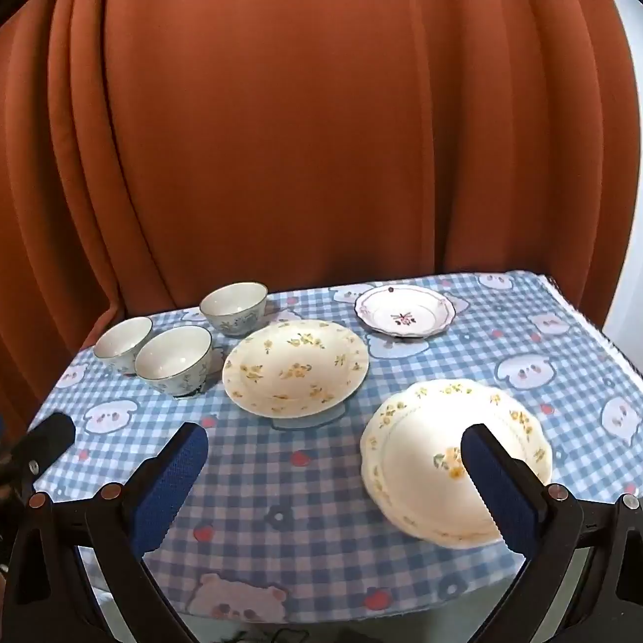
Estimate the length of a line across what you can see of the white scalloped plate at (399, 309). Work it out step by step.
Real size ≈ 17.5 cm
Edge pixels: (355, 309), (455, 312)
Apparent size = sqrt((455 - 355)^2 + (312 - 309)^2) = 100 px
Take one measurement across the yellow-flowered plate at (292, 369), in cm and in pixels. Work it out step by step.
Real size ≈ 20.0 cm
Edge pixels: (223, 376), (368, 362)
Apparent size = sqrt((368 - 223)^2 + (376 - 362)^2) = 146 px
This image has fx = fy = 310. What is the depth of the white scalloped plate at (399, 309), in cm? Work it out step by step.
Depth = focal length * real size / apparent size = 310 * 17.5 / 100 = 54.2 cm
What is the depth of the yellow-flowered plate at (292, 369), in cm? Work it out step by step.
Depth = focal length * real size / apparent size = 310 * 20.0 / 146 = 42.5 cm
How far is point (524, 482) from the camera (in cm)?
6.7
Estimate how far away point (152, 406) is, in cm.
40.1
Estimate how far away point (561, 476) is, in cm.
25.6
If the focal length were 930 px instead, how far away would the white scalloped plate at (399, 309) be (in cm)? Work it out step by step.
Depth = focal length * real size / apparent size = 930 * 17.5 / 100 = 162.8 cm
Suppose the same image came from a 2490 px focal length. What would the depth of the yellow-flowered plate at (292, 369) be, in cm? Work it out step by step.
Depth = focal length * real size / apparent size = 2490 * 20.0 / 146 = 341.1 cm
